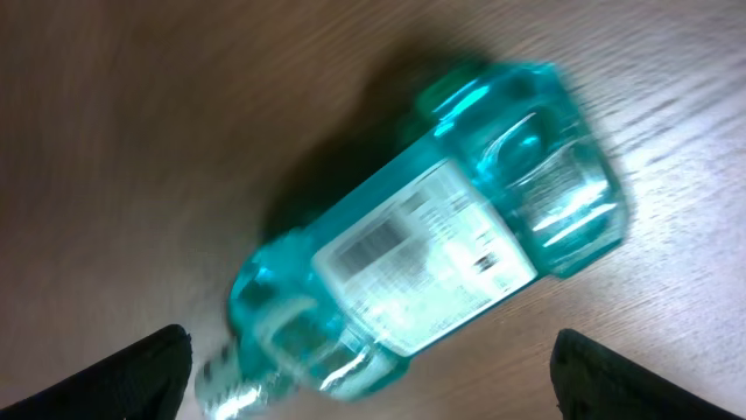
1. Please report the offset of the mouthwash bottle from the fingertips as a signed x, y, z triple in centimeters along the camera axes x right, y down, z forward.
(3.7, -3.4, 2.3)
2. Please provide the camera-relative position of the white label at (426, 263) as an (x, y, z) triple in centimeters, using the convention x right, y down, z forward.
(1.8, 1.7, 12.1)
